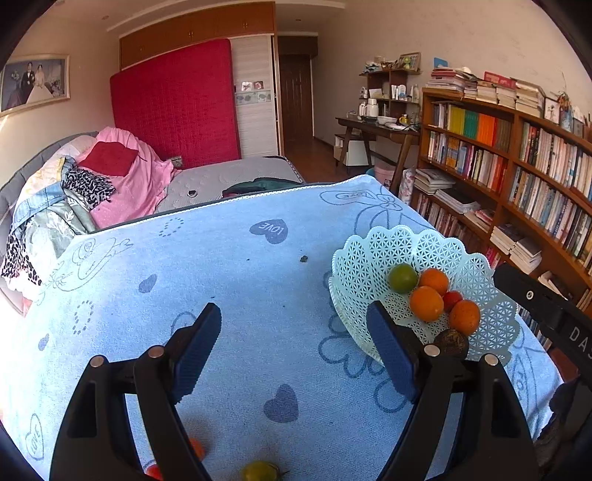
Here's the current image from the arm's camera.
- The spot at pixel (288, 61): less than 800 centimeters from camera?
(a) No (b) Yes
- b
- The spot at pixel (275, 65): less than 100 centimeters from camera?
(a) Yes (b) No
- b
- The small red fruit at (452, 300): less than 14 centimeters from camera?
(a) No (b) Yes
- a
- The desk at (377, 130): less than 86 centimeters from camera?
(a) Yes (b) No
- b
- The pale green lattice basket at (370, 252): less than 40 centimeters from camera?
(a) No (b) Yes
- b
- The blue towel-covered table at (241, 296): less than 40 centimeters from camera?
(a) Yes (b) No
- a
